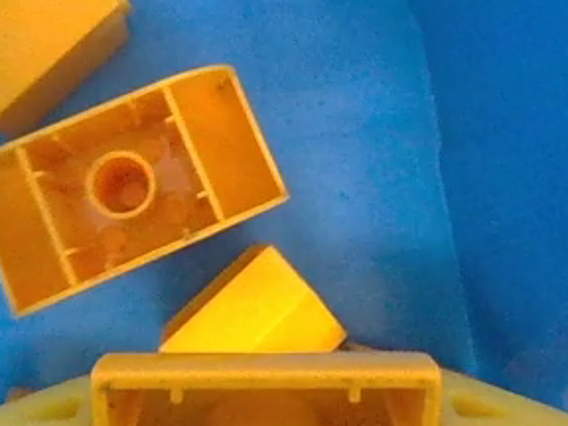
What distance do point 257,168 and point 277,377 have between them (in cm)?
9.8

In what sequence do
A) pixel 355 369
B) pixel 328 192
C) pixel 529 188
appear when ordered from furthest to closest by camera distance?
1. pixel 328 192
2. pixel 529 188
3. pixel 355 369

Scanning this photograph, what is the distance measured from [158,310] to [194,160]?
0.053 metres

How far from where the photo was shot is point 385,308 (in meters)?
0.197

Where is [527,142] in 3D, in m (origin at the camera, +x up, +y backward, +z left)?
(0.014, -0.155, -0.048)

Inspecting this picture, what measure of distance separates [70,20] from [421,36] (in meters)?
0.091

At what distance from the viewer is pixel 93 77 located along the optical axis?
0.188 metres

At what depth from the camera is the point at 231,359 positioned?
0.070 meters

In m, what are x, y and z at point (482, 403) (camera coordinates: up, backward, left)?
(-0.019, -0.083, -0.020)

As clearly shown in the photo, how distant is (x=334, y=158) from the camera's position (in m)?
0.196

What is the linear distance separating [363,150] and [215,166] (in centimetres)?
5.3

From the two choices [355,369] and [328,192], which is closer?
[355,369]

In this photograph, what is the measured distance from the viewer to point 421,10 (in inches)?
7.65

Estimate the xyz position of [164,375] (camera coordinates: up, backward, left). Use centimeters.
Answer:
(-1.4, -6.8, 1.0)

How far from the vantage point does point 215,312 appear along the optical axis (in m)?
0.160

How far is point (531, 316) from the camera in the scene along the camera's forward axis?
6.57 inches

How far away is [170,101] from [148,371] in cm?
8.9

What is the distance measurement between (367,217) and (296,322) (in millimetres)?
45

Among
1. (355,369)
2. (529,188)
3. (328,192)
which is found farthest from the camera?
(328,192)

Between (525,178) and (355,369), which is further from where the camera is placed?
(525,178)

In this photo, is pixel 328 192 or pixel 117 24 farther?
pixel 328 192

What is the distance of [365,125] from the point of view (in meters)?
0.197

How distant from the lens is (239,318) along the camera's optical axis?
16.0cm
